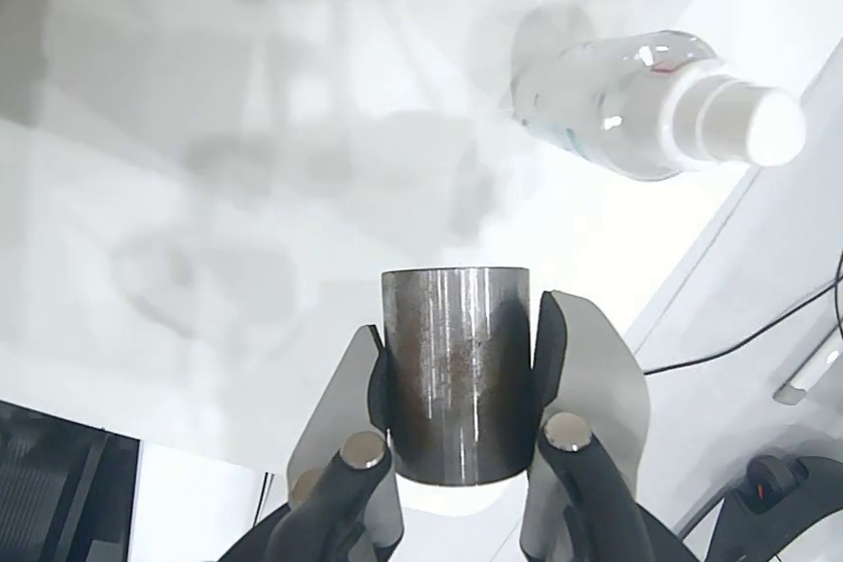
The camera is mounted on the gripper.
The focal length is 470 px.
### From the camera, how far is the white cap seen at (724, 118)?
10.2 cm

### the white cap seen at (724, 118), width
1.7 cm

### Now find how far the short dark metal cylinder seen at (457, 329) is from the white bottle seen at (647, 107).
7.5 cm

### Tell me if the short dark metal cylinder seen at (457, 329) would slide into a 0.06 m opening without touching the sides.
yes

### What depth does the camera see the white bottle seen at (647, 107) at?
11.7 cm

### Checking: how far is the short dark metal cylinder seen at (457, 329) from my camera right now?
10.1 cm

